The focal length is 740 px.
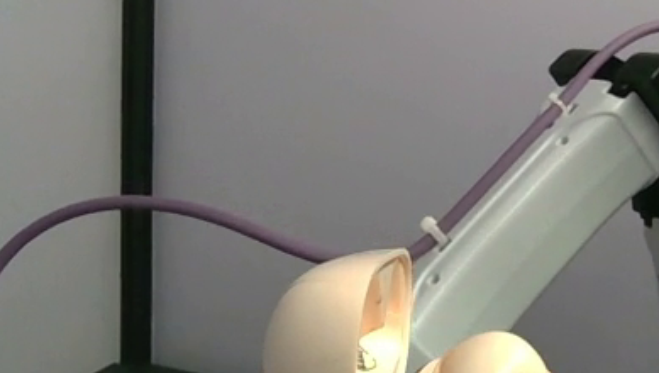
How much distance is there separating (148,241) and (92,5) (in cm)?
31.6

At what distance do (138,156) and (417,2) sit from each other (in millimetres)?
430

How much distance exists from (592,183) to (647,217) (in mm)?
90

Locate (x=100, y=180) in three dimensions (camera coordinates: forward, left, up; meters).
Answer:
(1.012, 0.282, 0.011)

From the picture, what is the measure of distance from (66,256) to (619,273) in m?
0.656

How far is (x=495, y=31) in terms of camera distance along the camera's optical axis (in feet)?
2.626

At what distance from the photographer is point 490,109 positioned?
81.8 centimetres

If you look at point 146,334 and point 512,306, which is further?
point 146,334

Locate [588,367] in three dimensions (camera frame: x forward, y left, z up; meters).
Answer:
(0.807, -0.289, -0.203)

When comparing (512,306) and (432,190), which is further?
(432,190)

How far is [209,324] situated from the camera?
1.041 m

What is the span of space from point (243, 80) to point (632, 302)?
1.779 ft

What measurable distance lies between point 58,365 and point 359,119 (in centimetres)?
47.3

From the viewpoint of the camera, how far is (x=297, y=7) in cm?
91.0

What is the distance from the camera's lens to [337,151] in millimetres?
916

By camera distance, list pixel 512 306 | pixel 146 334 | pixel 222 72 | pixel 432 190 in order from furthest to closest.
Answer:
1. pixel 146 334
2. pixel 222 72
3. pixel 432 190
4. pixel 512 306

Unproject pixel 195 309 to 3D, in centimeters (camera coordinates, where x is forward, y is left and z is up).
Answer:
(104.8, 16.9, -15.9)

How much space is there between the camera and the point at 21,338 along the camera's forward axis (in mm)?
939

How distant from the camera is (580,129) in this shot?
352mm

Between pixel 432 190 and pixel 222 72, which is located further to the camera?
pixel 222 72

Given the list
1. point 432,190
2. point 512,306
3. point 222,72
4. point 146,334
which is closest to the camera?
point 512,306

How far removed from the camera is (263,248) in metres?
0.985

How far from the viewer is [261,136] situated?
3.157 feet
